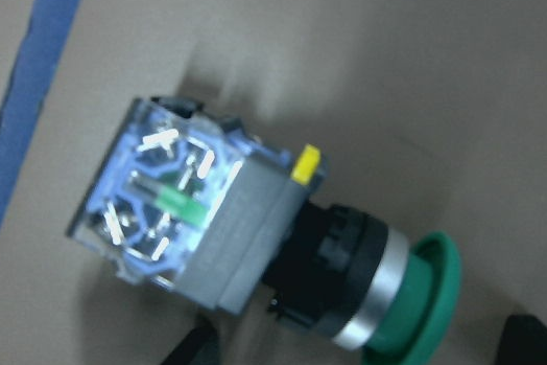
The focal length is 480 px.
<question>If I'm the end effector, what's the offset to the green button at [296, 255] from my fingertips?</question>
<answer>0.7 in to the left, 1.7 in up, 2.2 in back</answer>
